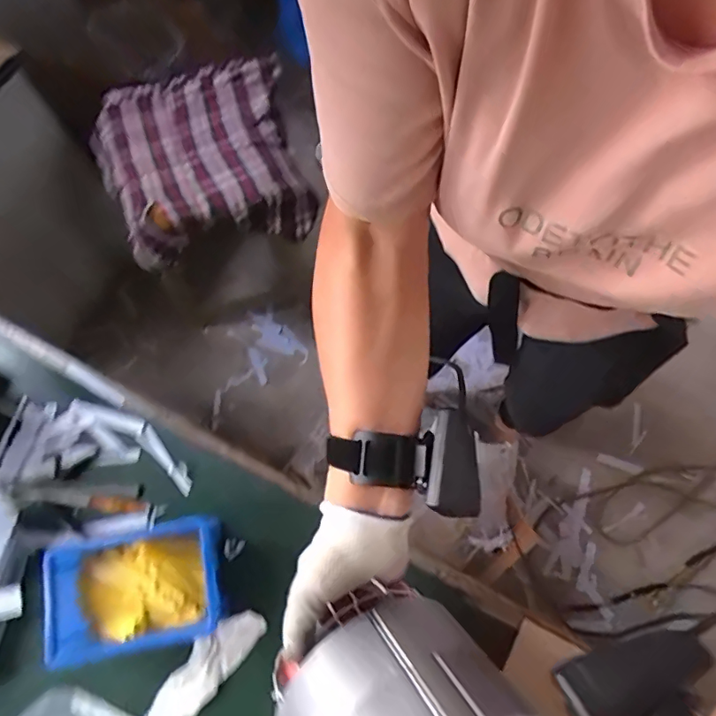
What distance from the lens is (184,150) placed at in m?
1.009

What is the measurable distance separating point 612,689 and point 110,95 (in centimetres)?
131.4

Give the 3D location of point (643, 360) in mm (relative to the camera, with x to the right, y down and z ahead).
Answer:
(395, 3, 694)

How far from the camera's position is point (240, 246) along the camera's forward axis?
1.380m

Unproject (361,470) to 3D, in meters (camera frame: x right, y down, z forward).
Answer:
(0.003, 0.074, 0.332)

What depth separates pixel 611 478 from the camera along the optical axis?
1288 mm

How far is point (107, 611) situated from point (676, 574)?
4.207 ft

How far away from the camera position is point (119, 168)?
3.392ft

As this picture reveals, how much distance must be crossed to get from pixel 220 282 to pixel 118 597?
41.68 inches

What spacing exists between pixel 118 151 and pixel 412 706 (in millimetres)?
1101

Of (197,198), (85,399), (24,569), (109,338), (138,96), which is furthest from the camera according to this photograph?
(109,338)

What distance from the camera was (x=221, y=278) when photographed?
141.4cm

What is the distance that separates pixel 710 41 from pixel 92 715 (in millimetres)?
584

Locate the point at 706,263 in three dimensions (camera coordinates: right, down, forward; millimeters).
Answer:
(165, -45, 238)

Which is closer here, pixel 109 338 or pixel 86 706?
pixel 86 706

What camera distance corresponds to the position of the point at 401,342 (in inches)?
13.30

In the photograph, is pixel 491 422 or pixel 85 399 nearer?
pixel 85 399

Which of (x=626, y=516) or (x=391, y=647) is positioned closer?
(x=391, y=647)

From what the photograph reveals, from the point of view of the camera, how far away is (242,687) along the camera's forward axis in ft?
1.525

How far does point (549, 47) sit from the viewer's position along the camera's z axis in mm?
192

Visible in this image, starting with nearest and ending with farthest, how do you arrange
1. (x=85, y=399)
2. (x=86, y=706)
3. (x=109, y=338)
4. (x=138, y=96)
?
(x=86, y=706) < (x=85, y=399) < (x=138, y=96) < (x=109, y=338)

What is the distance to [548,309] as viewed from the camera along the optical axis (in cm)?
49.5

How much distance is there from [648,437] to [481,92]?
1355 millimetres
